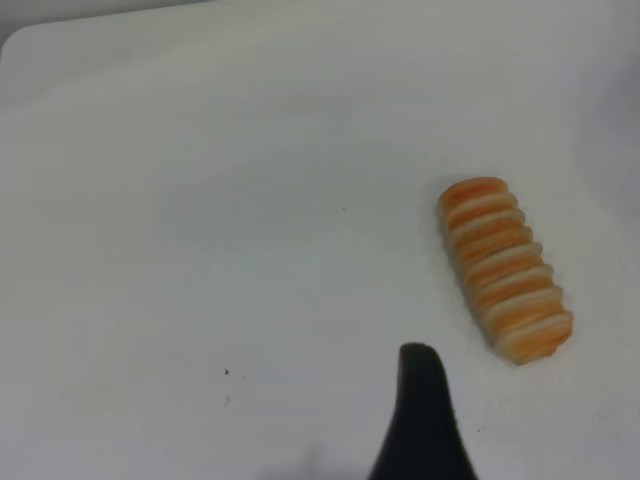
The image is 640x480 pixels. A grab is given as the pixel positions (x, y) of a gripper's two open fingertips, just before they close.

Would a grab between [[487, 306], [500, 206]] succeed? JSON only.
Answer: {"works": false, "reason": "too_narrow"}

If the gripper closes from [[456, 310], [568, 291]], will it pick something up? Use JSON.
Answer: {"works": true}

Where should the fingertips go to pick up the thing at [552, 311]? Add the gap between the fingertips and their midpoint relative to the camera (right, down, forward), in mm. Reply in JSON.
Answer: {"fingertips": [[448, 285], [552, 256]], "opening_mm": 85, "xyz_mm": [136, 18, 480]}

